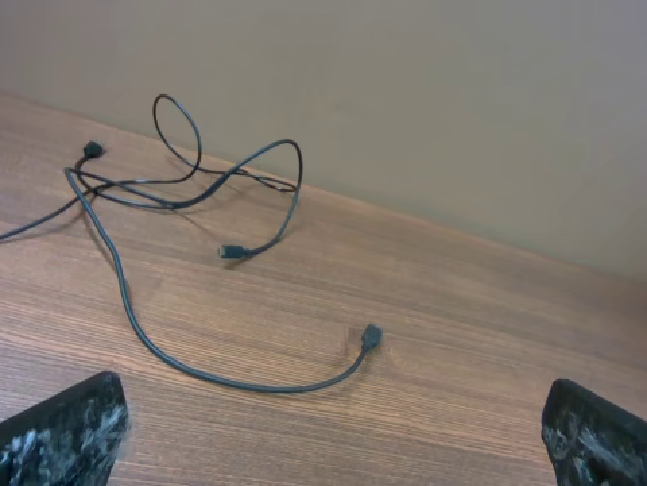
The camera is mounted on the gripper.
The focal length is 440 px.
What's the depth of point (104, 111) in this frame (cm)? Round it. That's 59 cm.
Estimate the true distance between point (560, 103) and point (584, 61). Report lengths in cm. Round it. Roughly 6 cm in a straight line.
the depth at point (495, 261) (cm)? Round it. Roughly 60 cm from the viewpoint.
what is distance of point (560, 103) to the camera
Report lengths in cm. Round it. Approximately 57 cm.
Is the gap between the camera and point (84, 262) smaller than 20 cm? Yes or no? No.
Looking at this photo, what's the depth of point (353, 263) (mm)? I'd estimate 481 mm.
